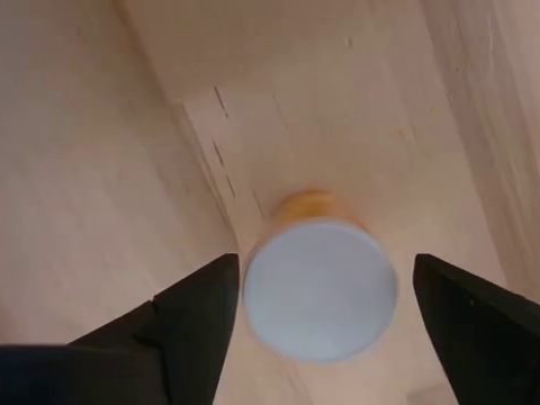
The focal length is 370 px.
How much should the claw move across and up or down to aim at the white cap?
Left by 0.4 centimetres, down by 0.2 centimetres.
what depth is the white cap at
10.6 centimetres.
